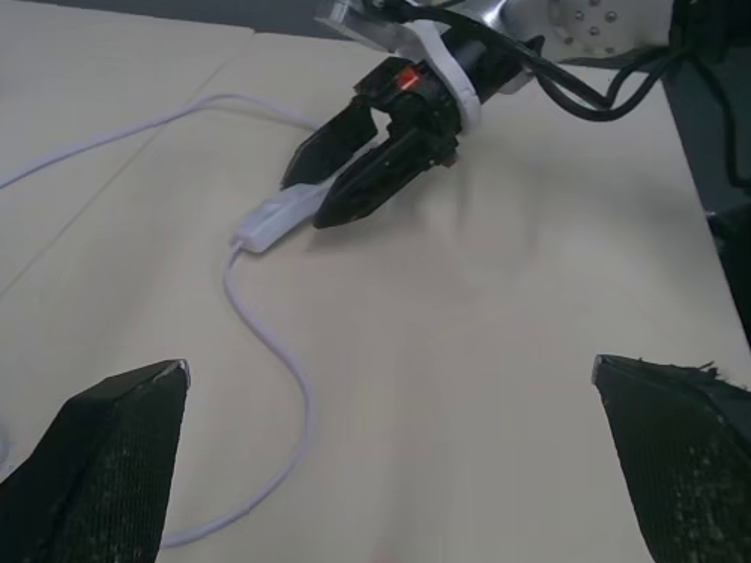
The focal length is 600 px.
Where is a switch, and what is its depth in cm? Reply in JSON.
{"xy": [269, 224], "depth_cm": 33.8}
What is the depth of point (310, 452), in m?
0.253
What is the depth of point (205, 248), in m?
0.349
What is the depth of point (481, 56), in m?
0.315
